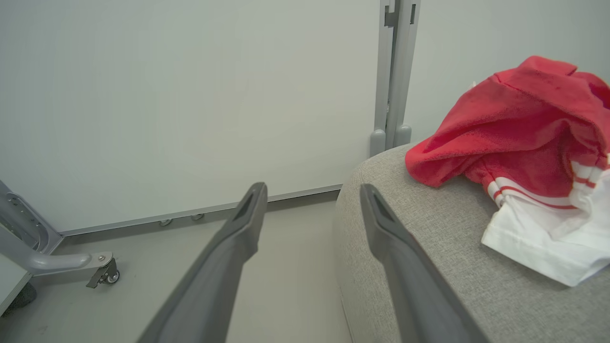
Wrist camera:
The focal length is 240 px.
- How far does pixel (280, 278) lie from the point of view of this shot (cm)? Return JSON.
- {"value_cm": 55.0}
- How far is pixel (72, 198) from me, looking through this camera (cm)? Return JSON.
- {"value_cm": 59.9}
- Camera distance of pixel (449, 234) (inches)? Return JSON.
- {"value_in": 7.9}
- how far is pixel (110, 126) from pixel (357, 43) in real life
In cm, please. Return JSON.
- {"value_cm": 57.1}
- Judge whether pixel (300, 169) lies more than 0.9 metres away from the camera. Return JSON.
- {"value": false}
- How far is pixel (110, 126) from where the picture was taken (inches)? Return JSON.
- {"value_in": 20.0}
